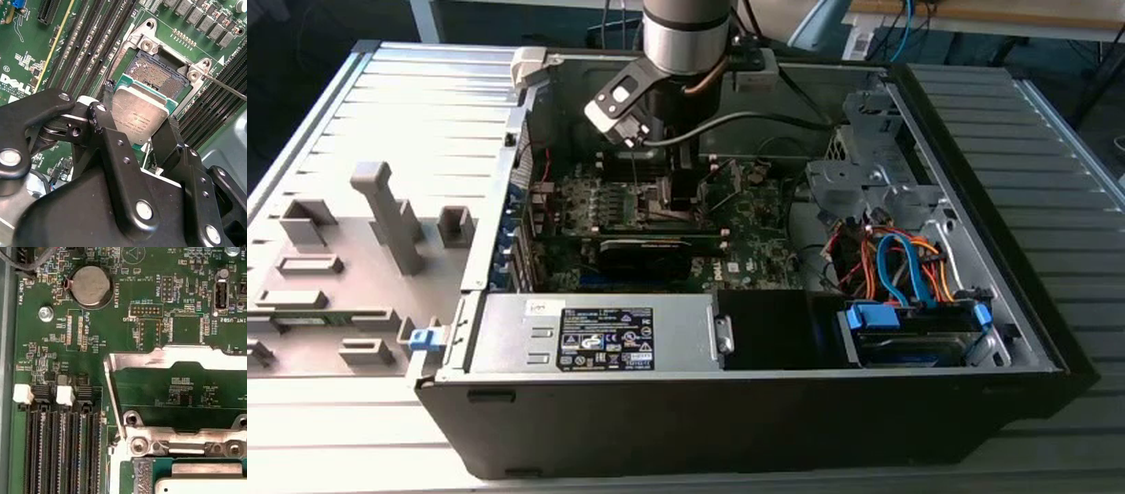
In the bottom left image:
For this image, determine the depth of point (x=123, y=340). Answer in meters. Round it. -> 0.19 meters
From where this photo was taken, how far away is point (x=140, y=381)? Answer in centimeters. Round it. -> 19 centimeters
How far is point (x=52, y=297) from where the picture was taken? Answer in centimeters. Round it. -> 20 centimeters
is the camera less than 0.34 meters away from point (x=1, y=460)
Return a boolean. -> True
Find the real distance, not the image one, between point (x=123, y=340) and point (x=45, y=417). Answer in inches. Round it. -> 2 inches
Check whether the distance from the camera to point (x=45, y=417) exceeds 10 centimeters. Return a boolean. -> True
